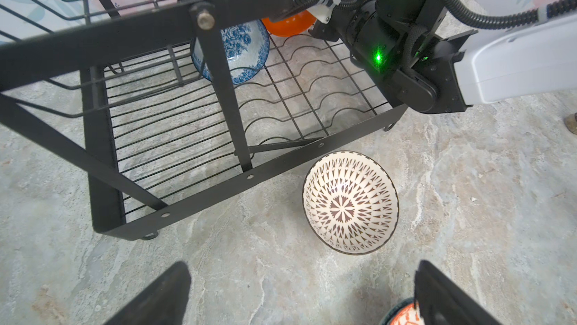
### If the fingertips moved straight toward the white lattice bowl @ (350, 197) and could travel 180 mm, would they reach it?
No

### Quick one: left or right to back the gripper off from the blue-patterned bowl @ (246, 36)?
right

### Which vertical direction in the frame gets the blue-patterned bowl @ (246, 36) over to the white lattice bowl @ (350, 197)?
down

